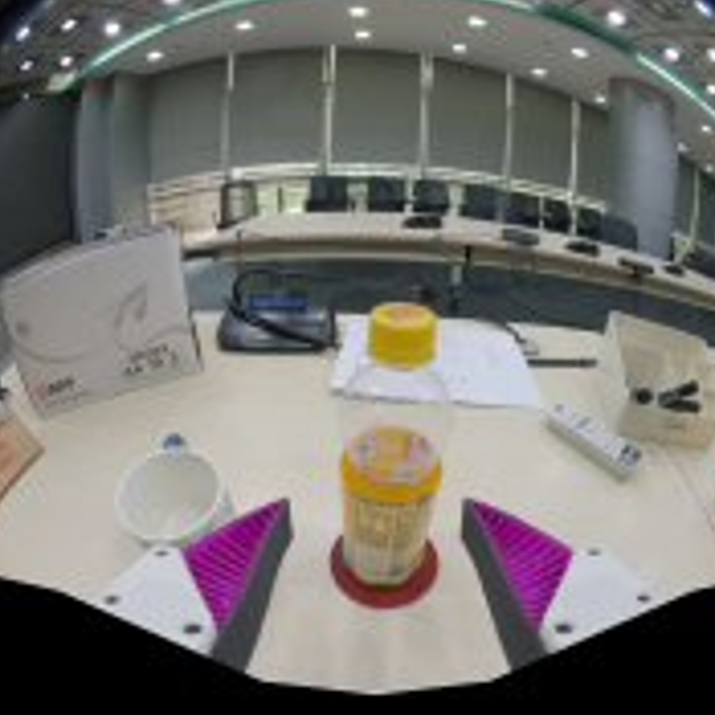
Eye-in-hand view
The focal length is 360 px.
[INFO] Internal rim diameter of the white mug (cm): 9
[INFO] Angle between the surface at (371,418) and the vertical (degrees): 17
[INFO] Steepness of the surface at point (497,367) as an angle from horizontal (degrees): 3
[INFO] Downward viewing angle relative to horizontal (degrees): 29
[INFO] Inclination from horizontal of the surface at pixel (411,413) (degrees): 66
